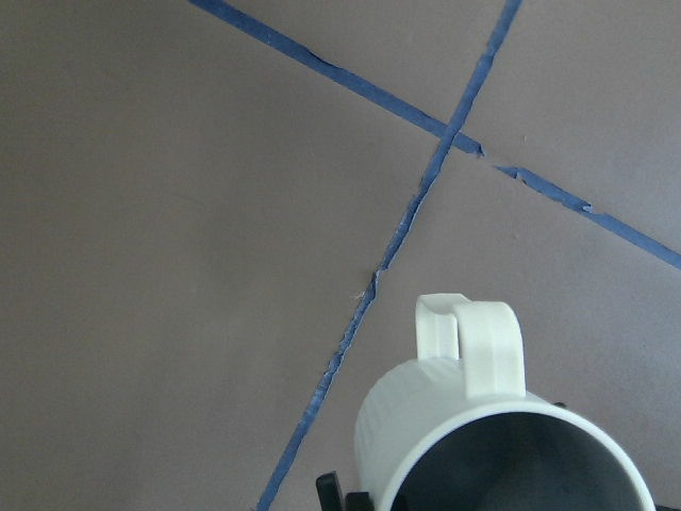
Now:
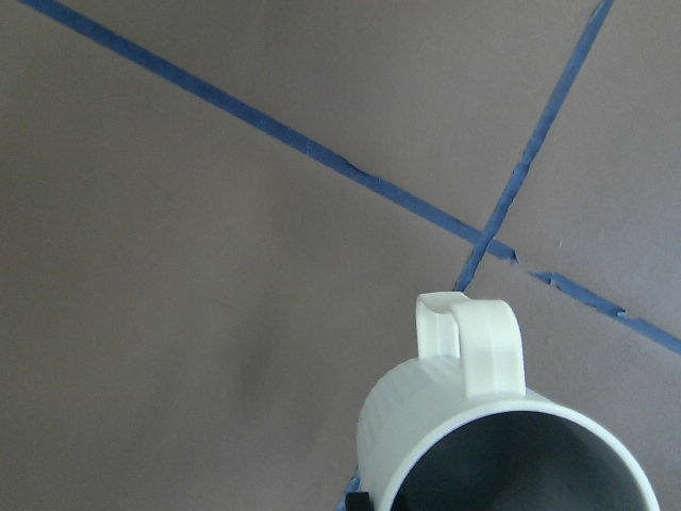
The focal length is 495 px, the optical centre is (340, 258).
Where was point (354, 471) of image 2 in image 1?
[328, 368]
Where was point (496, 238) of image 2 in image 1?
[462, 132]
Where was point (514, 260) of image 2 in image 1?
[480, 154]
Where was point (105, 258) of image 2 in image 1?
[67, 153]
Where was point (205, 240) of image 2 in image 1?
[168, 134]
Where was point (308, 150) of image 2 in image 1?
[268, 40]
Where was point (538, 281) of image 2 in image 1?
[505, 175]
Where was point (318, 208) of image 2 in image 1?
[282, 100]
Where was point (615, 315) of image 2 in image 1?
[581, 210]
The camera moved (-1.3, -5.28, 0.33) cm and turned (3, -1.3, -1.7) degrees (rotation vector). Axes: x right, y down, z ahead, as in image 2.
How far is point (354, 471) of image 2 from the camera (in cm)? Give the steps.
Same point in image 1: (328, 368)
Lens distortion: small
Corrected for the turn = (328, 368) rotated by (-3, 1.3, 1.7) degrees = (335, 395)
Disparity in y = 395 − 471 = -76 px
Pixels from centre = 395 − 258 = 137 px
Depth = (focal length × move down − pixels from centre × move ahead) ÷ disparity = (495 × (-5.28) − 137 × 0.33) ÷ (-76) = (-2613.6 − 45.21) ÷ (-76) = -2658.81 ÷ (-76) = 35.0 cm
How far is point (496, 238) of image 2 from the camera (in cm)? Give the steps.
Same point in image 1: (462, 132)
Lens distortion: small
Corrected for the turn = (462, 132) rotated by (-3, 1.3, 1.7) degrees = (476, 162)
Disparity in y = 162 − 238 = -76 px
Pixels from centre = 162 − 258 = -96 px
Depth = (focal length × move down − pixels from centre × move ahead) ÷ disparity = (495 × (-5.28) − (-96) × 0.33) ÷ (-76) = (-2613.6 − (-31.68)) ÷ (-76) = -2581.92 ÷ (-76) = 34.0 cm
